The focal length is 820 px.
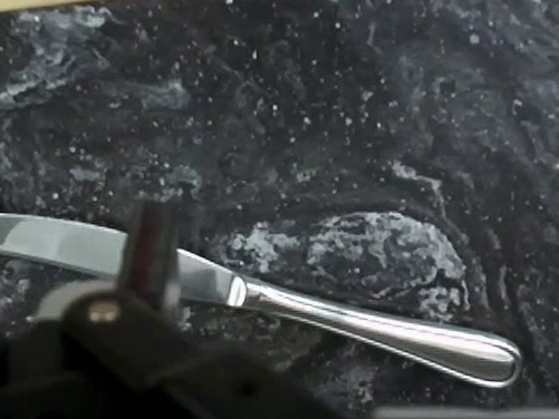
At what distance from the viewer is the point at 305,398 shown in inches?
3.62

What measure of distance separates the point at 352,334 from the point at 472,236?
0.060 metres

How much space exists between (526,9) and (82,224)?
0.181 meters

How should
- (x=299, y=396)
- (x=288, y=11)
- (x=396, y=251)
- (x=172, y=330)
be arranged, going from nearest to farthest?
1. (x=299, y=396)
2. (x=172, y=330)
3. (x=288, y=11)
4. (x=396, y=251)

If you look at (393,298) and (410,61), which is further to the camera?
(393,298)

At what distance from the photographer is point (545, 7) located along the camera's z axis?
29.1 cm

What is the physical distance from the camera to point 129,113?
0.300 metres

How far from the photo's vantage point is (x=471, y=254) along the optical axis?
12.59 inches

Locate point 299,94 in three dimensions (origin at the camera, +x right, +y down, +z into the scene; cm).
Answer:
(0.7, -4.3, 29.9)

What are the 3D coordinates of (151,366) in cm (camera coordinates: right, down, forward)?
(-1.6, 1.9, 9.9)

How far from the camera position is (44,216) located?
313 mm

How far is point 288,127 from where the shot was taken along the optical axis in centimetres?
30.3

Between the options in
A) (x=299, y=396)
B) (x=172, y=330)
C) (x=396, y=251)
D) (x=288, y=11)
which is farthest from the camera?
(x=396, y=251)

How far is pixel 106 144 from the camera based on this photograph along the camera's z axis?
0.304 metres

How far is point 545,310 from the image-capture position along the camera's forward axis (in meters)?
0.327

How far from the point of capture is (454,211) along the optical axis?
12.36 inches

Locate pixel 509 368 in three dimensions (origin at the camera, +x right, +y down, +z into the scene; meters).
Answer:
(0.090, 0.062, 0.330)

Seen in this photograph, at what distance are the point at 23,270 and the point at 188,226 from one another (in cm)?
6.7

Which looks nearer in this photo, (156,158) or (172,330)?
(172,330)

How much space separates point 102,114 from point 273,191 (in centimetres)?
7.1
